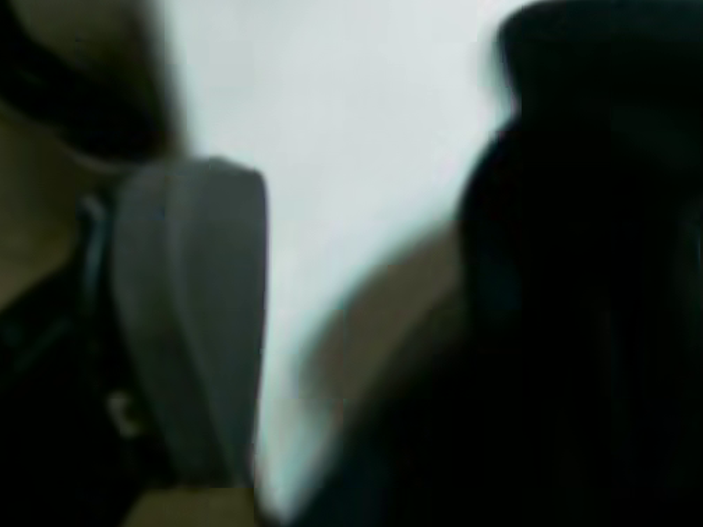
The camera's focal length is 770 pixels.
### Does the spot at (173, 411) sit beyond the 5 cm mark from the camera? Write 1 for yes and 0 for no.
1

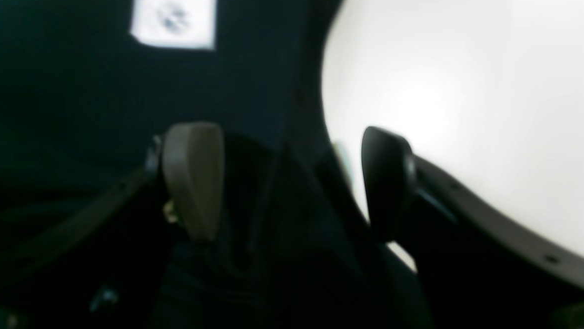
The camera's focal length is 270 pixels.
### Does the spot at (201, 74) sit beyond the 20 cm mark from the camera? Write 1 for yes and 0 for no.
0

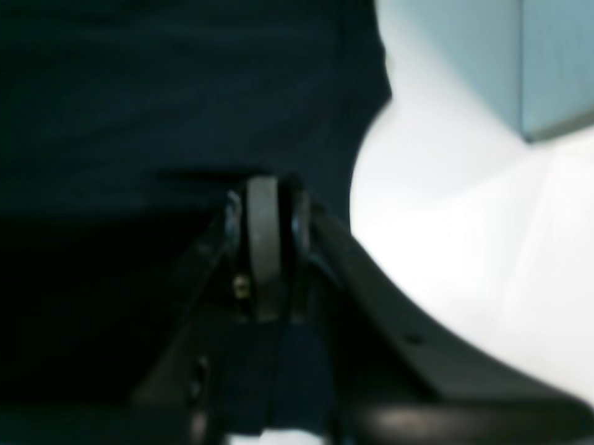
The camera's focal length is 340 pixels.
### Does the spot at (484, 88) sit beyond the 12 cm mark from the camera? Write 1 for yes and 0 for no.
1

